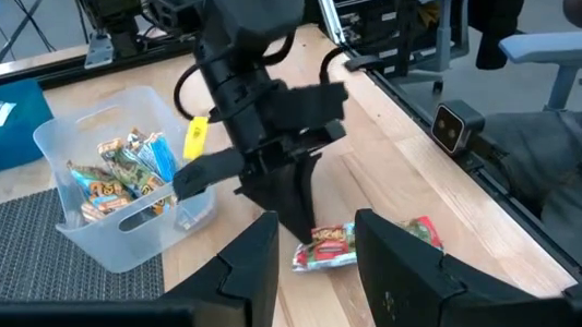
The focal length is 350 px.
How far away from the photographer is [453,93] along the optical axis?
173.1 centimetres

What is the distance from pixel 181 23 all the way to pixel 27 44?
362.7 centimetres

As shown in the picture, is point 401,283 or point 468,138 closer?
point 401,283

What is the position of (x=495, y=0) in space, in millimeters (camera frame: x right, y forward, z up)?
(774, 1344, 620)

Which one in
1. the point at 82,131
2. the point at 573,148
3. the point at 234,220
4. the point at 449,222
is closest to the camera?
the point at 449,222

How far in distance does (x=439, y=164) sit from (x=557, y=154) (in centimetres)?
48.7

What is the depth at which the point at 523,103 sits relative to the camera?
1.620 metres

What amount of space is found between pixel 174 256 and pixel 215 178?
14.1 cm

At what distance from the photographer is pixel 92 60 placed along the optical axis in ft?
2.096

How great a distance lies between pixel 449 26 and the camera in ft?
4.386

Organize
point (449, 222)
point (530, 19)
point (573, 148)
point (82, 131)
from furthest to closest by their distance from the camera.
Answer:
point (530, 19) > point (573, 148) > point (82, 131) > point (449, 222)

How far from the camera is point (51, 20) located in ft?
10.518

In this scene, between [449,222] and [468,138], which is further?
[468,138]

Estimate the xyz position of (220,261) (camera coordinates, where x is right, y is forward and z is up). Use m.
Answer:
(-0.014, 0.071, -0.020)

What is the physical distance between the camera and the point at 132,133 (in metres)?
0.432

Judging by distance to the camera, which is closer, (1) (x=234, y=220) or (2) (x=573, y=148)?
(1) (x=234, y=220)

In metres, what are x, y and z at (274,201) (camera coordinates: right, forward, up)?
(-0.014, 0.305, -0.032)

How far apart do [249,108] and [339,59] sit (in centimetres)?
35.1

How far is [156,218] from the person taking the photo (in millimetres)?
317

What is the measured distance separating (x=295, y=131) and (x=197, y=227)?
14.6 cm

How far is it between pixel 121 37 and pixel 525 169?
82.9 cm

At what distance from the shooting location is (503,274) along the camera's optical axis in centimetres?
29.9

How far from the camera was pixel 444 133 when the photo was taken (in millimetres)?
397
